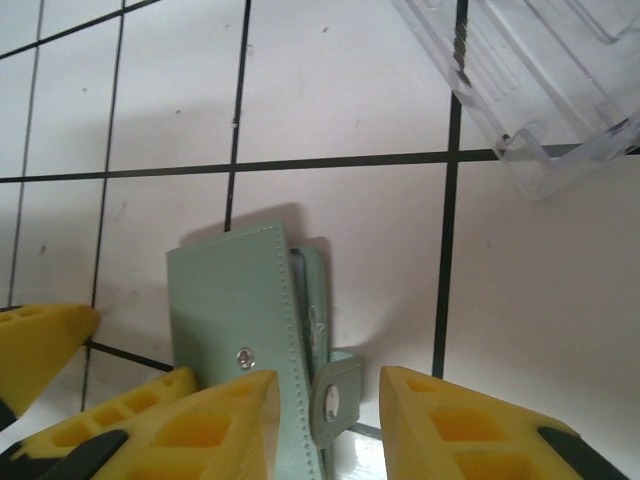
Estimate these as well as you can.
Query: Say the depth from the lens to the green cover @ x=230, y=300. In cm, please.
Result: 16.2 centimeters
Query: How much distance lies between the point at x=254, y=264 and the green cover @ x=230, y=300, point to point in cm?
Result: 1.9 centimeters
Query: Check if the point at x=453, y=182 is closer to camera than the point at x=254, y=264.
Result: Yes
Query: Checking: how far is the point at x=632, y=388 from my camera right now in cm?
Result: 10.8 centimeters
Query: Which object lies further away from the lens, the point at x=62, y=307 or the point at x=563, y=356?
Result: The point at x=62, y=307
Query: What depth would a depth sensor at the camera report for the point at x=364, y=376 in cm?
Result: 14.6 centimeters
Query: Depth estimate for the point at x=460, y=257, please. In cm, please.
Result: 13.2 centimeters
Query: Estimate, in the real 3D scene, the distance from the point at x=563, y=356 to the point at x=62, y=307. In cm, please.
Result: 23.6 centimeters
